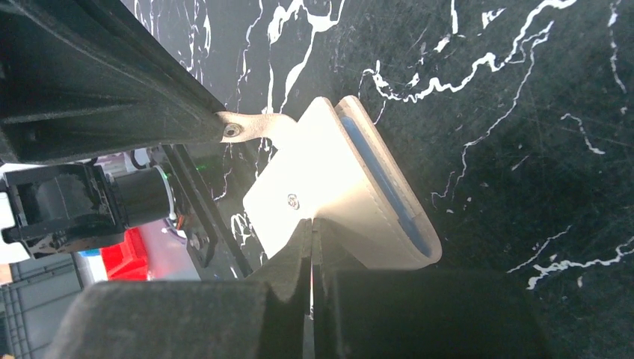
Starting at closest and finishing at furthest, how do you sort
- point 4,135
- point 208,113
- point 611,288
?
1. point 611,288
2. point 4,135
3. point 208,113

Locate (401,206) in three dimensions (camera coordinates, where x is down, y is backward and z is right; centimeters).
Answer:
(0.9, -12.5, 3.2)

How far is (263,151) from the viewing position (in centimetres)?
21.1

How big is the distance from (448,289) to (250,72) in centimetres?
19.0

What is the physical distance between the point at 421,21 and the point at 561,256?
85 mm

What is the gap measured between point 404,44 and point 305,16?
0.058 metres

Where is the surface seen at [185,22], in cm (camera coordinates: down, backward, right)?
(-12.8, -25.5, -10.5)

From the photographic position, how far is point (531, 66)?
87mm

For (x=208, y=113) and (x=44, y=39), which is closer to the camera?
(x=44, y=39)

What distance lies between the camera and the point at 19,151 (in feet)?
0.387

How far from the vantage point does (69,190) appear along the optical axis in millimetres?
300

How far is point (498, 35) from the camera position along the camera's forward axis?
0.091m

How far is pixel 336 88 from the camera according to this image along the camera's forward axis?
146 millimetres

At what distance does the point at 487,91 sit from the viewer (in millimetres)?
97

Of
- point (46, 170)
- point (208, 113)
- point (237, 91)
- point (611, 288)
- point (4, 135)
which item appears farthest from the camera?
point (46, 170)

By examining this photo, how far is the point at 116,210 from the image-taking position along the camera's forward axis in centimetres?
33.1

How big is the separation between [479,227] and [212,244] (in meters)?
0.287

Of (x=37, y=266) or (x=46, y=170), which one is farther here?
(x=37, y=266)

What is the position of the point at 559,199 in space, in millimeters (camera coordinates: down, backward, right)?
(5, -90, 68)

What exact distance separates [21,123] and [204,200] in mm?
227

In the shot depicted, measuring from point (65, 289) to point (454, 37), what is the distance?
2.457 metres

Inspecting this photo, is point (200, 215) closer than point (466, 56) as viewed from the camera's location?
No

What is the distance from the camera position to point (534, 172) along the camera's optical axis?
0.093 metres
